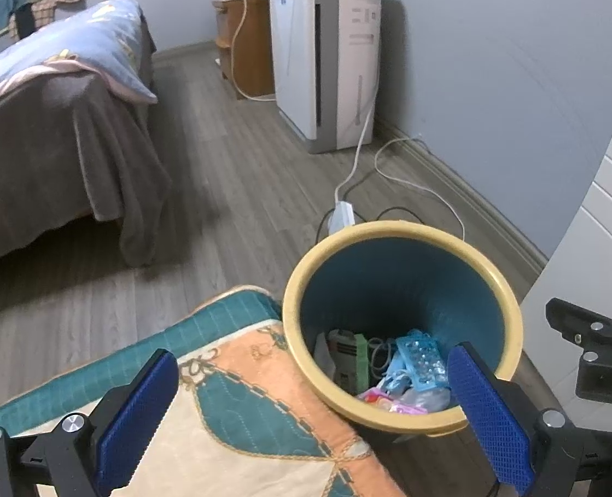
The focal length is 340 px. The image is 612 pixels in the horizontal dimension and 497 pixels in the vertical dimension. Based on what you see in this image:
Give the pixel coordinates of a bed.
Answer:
(13,114)

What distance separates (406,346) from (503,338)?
0.17m

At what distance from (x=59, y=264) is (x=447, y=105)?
44.15 inches

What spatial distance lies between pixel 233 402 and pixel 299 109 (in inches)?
37.47

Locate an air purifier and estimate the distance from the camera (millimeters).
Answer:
(331, 59), 848 millimeters

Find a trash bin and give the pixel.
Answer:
(296,316)

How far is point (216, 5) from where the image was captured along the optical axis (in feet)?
4.29

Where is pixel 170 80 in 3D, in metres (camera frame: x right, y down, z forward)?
(-0.875, -1.081, 1.850)

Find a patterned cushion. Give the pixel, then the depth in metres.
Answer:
(232, 469), 0.242 metres

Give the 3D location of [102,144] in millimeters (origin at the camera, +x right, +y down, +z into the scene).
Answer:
(-410, -210, 565)

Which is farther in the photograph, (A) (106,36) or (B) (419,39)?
(B) (419,39)

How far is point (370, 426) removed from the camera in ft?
0.81

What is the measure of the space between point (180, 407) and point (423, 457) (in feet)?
1.25

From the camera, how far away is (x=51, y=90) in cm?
46.9

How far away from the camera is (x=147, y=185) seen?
2.467 feet

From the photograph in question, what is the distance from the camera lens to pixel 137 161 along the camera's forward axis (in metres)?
0.70

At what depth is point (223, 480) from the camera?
0.23 m

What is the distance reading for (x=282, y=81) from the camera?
3.594 feet

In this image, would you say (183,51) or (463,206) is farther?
(183,51)

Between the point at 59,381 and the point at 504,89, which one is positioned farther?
the point at 504,89

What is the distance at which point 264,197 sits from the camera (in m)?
0.90
